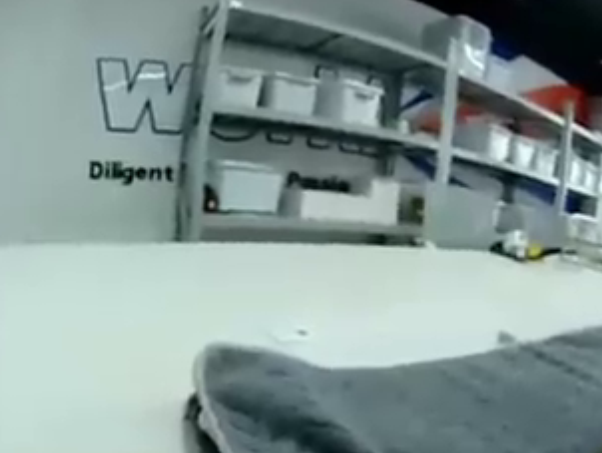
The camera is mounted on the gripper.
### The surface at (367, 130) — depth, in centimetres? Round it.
Roughly 236 centimetres from the viewpoint.

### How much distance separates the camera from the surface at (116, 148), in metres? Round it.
I'd estimate 2.37 metres.

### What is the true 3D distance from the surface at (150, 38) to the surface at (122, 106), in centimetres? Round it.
Looks like 46 centimetres.

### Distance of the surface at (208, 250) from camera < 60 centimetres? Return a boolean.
False

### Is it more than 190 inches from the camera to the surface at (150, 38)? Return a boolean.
False

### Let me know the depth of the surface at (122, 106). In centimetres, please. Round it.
I'd estimate 235 centimetres.

